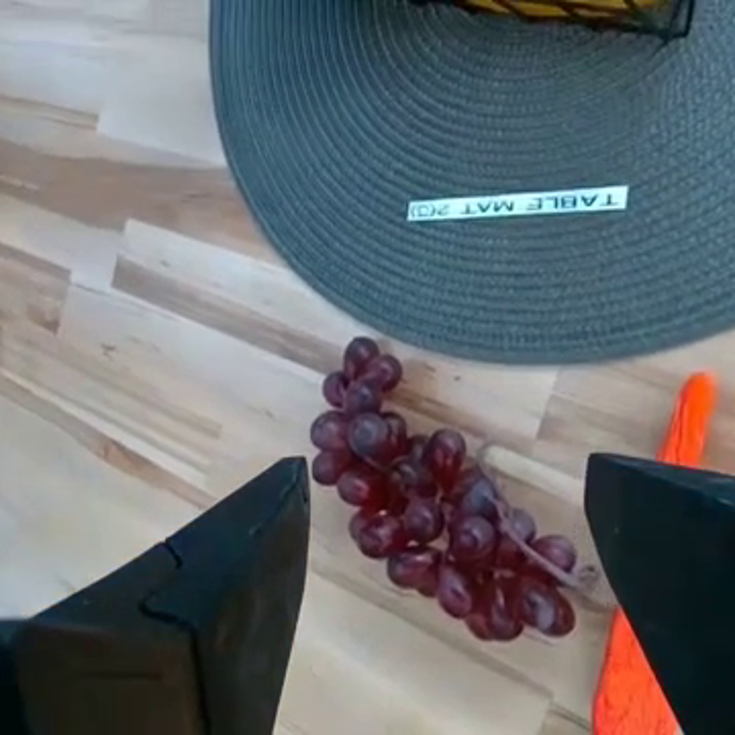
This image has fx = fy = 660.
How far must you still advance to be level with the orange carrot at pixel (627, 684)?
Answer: 9.9 centimeters.
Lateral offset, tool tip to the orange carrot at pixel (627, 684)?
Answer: 8.0 centimeters right.
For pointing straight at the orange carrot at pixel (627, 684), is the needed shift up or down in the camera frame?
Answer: Down.
